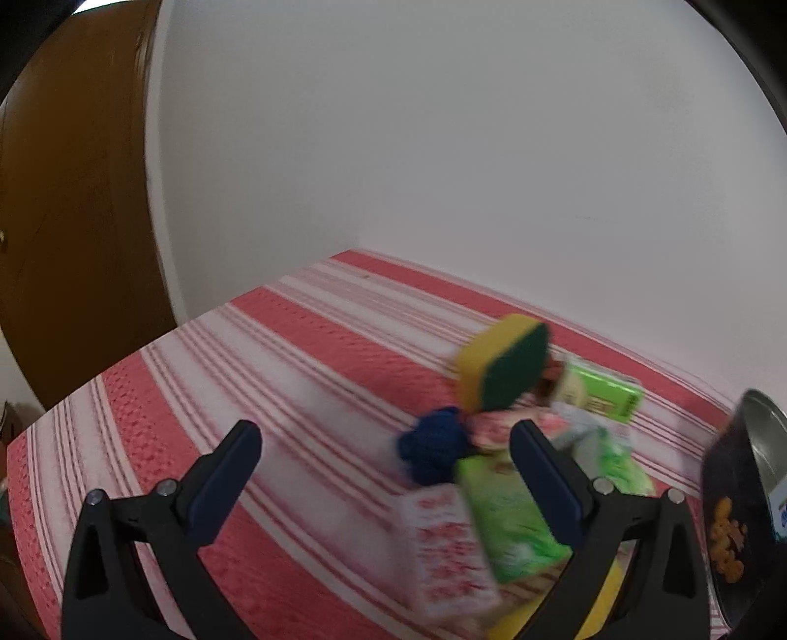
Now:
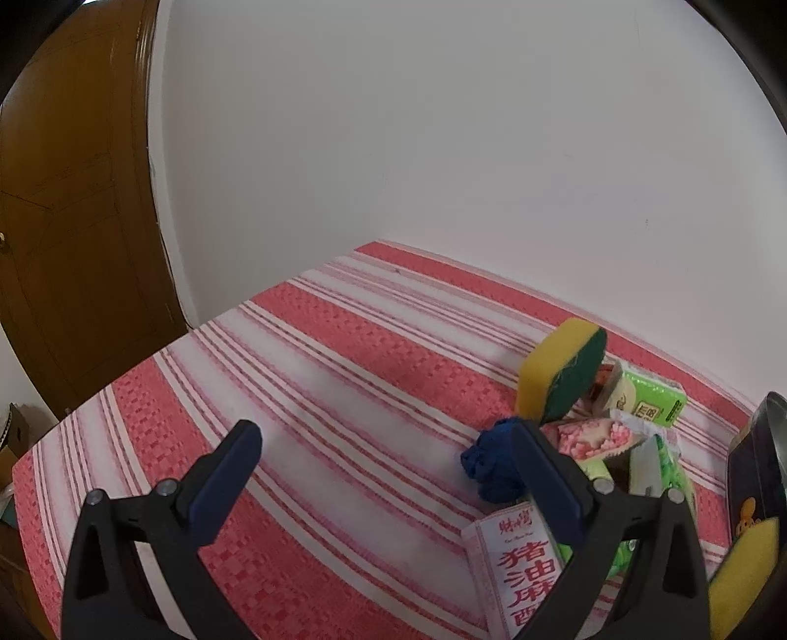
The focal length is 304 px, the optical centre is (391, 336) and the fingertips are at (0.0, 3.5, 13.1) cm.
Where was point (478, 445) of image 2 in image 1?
[416, 431]
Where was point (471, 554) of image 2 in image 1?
[395, 530]
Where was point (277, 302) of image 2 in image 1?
[252, 304]
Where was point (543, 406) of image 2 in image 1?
[481, 397]
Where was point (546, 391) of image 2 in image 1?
[483, 382]
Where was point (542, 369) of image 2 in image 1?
[479, 361]
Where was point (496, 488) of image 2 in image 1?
[422, 468]
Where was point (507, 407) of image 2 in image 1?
[451, 400]
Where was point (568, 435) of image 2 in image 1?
[491, 420]
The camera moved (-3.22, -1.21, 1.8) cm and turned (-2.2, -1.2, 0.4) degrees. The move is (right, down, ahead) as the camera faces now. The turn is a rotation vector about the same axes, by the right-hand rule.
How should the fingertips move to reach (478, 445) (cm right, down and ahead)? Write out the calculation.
Same point in image 1: (416, 431)
Lens distortion: too large to triangulate
Depth ≈ 16.4 cm
Right of the camera ≈ 5.1 cm
Down from the camera ≈ 6.4 cm
Offset = (right, down, depth) - fingertips = (5.1, 6.4, 16.4) - (0.0, 3.5, 13.1) = (5.1, 2.9, 3.3) cm
Between the fingers? no
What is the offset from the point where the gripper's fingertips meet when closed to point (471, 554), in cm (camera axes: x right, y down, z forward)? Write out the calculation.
Same point in image 1: (395, 530)
Lens distortion: too large to triangulate
Depth ≈ 11.6 cm
Right of the camera ≈ 3.9 cm
Down from the camera ≈ 10.6 cm
Offset = (right, down, depth) - fingertips = (3.9, 10.6, 11.6) - (0.0, 3.5, 13.1) = (3.9, 7.1, -1.5) cm
Between the fingers? no
